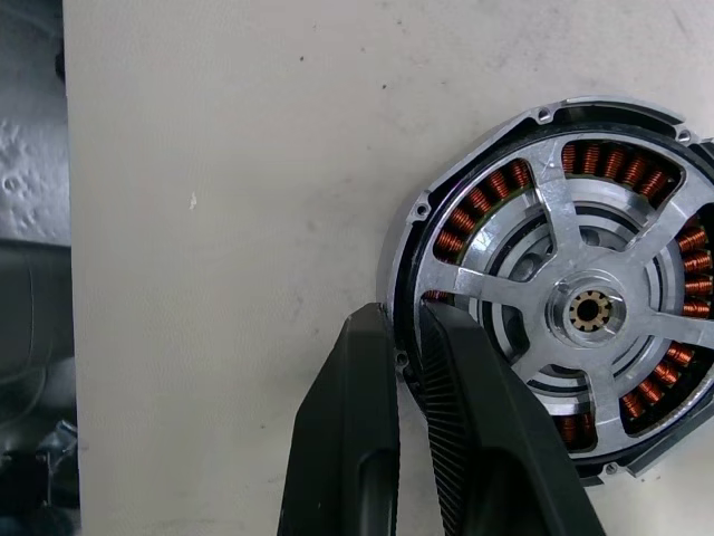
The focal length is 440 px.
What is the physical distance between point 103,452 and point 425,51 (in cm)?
14.3

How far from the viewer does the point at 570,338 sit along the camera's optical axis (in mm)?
97

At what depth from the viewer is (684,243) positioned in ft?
0.324

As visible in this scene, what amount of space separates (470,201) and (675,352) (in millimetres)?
61

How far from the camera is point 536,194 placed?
0.325 feet

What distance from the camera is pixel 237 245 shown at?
118 millimetres

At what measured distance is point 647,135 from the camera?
96 mm

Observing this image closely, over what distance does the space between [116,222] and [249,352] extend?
0.049 meters

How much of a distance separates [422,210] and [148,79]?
0.076 m

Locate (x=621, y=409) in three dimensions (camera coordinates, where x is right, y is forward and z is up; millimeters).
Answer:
(64, 104, -33)

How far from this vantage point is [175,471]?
0.405 ft

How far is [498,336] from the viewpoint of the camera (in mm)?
104

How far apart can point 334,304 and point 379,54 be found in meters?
0.070

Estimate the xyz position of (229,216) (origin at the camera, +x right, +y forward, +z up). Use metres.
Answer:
(-0.033, 0.117, 0.014)

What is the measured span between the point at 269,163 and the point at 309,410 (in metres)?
0.072

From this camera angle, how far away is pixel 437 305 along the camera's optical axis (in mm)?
92

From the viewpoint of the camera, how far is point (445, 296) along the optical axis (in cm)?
10.3

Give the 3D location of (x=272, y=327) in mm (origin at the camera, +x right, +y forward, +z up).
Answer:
(-23, 123, -16)
